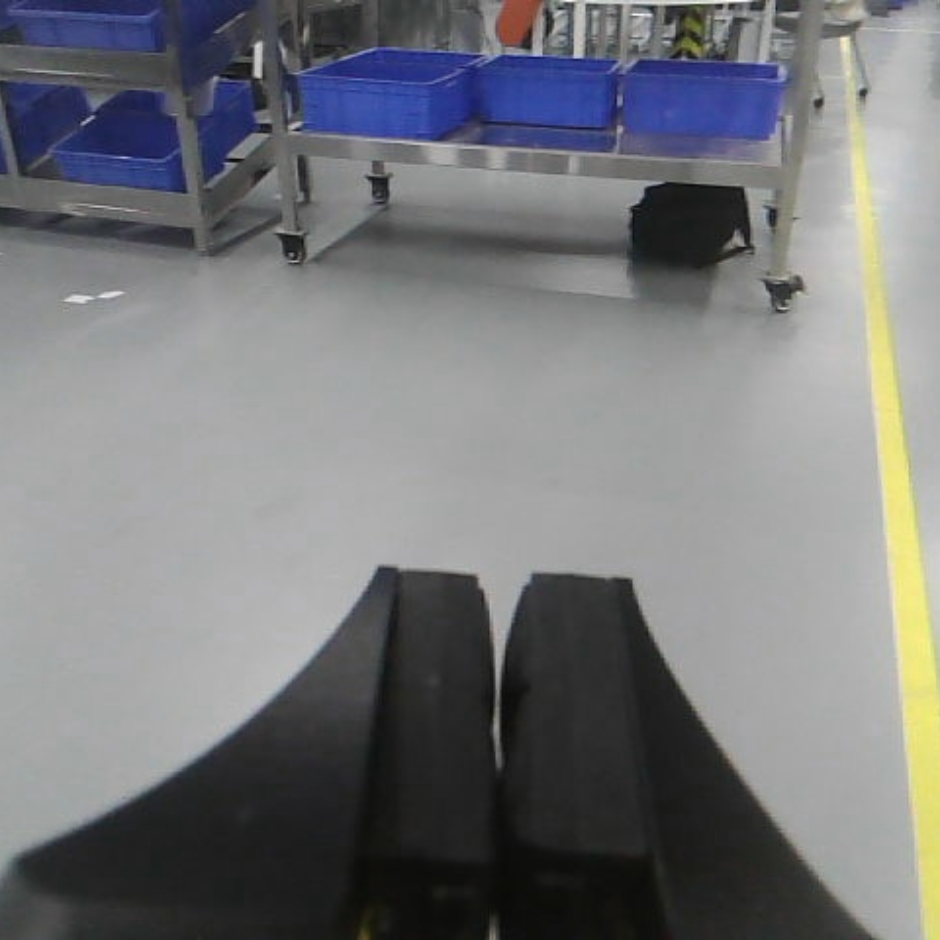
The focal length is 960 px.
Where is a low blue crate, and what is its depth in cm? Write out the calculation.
Location: (380, 93)
Opposite edges: (299, 85), (473, 98)
Size in the image = √((473 − 299)² + (98 − 85)²) = 174 px
Real size ≈ 51.0 cm
Distance from the camera = focal length × real size ÷ size in the image = 960 × 51.0 ÷ 174 = 281.4 cm
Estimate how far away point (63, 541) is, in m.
1.661
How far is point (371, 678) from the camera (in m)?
0.096
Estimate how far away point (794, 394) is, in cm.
213.5
